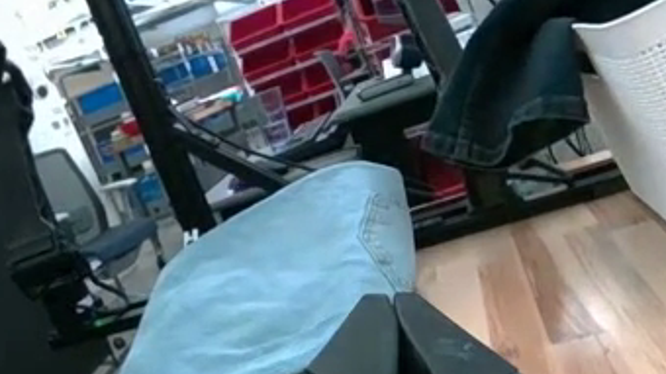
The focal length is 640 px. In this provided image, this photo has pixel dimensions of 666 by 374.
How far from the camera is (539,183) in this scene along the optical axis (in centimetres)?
79.7

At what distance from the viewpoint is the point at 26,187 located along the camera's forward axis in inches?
34.28

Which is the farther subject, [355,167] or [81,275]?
[81,275]

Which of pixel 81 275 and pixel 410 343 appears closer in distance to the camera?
pixel 410 343

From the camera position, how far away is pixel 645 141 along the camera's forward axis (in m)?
0.51

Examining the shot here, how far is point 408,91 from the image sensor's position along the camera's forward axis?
3.754 feet

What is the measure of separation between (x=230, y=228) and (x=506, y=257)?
1.017 ft

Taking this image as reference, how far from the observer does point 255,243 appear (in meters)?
0.71

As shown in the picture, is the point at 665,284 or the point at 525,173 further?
the point at 525,173

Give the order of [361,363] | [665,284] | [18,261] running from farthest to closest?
[18,261] > [665,284] > [361,363]

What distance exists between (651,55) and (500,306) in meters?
0.25

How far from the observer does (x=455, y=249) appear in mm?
746

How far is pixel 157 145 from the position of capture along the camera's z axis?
2.617 feet

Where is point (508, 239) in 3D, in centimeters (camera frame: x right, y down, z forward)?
(19.7, 6.0, 71.7)

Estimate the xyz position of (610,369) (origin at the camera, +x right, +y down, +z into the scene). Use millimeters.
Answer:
(191, 126, 435)

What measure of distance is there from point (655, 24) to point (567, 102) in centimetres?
9.2

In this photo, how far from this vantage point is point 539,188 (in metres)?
0.79

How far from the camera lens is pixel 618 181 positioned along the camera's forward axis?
737 mm

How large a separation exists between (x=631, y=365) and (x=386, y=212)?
294mm

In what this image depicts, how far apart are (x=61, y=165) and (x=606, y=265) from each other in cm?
343.0

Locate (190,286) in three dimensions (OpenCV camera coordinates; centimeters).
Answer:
(-16.0, 11.3, 71.3)

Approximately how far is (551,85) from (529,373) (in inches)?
8.80

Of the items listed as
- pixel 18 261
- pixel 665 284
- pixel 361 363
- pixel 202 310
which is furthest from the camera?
pixel 18 261
